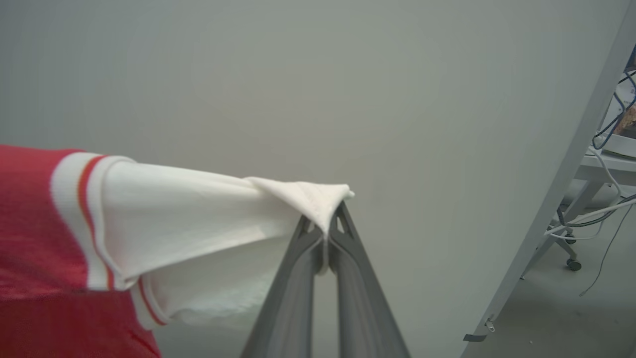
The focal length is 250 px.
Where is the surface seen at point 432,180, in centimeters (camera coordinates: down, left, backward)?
(0.3, -17.1, -36.3)

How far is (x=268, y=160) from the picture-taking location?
371mm

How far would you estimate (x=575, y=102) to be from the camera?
307 mm

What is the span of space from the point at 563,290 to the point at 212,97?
194.4 cm

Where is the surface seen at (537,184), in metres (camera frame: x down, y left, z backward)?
(0.009, -0.328, -0.353)

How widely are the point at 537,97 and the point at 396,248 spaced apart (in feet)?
0.961

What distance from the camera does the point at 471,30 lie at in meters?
0.287

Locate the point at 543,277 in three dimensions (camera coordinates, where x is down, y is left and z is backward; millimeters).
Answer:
(586, -1344, -1392)

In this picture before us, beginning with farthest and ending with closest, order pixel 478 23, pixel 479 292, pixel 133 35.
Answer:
pixel 479 292 > pixel 133 35 > pixel 478 23

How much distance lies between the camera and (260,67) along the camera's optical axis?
0.322 meters

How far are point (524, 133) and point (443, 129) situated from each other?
11.1cm

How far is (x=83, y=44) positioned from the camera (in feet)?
1.061

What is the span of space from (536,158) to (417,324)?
371mm

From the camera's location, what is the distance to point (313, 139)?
35.3cm

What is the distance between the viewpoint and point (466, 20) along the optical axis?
0.931 feet

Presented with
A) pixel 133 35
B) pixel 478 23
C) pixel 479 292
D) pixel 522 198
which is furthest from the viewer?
pixel 479 292

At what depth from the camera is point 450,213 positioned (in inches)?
15.06

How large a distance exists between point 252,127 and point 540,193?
17.40 inches

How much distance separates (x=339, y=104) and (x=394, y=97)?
7.4cm

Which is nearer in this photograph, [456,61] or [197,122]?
[456,61]

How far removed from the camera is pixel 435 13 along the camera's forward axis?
284 millimetres

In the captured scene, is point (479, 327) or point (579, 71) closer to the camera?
point (579, 71)

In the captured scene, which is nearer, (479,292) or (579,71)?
(579,71)
